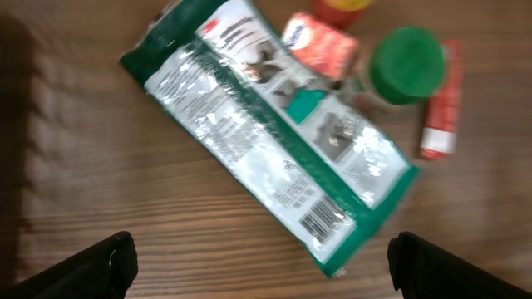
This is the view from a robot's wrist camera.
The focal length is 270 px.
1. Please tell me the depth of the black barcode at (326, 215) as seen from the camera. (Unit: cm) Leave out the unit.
24.9
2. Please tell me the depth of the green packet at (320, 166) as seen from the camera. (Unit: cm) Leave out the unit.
24.7
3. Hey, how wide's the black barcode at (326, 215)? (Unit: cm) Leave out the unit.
3.4
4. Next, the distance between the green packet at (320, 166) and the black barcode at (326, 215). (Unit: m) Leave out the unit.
0.046
